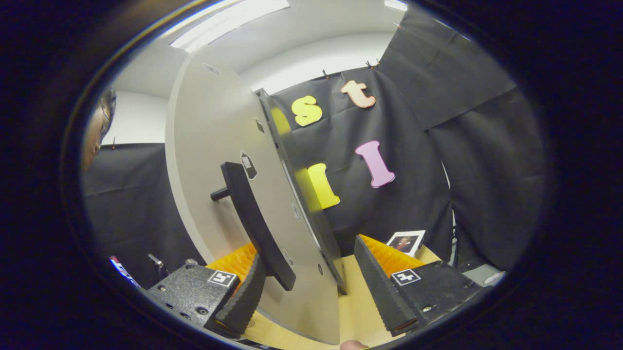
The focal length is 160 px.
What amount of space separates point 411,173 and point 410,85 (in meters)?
0.759

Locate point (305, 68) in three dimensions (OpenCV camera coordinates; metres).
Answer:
(-0.053, -1.057, 1.004)

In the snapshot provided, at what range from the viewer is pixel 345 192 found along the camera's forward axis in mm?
898

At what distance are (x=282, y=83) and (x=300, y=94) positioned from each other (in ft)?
0.784

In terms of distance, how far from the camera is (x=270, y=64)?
1.067 m

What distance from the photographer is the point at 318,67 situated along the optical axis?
986 millimetres

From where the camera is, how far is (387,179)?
0.854 metres

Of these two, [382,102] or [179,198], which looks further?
[382,102]

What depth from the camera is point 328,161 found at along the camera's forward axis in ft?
3.130

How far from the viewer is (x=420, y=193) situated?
2.772 feet

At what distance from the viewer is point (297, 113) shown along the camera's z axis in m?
1.017

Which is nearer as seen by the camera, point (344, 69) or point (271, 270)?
point (271, 270)

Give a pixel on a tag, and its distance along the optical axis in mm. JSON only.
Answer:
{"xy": [222, 278], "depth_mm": 57}

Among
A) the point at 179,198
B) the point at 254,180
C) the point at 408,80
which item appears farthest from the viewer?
the point at 408,80

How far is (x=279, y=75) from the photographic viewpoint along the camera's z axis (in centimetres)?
104.9

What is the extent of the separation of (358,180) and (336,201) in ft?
0.640

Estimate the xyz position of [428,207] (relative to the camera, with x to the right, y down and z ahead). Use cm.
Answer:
(80.1, 22.9, 83.3)

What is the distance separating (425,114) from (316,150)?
2.808 feet
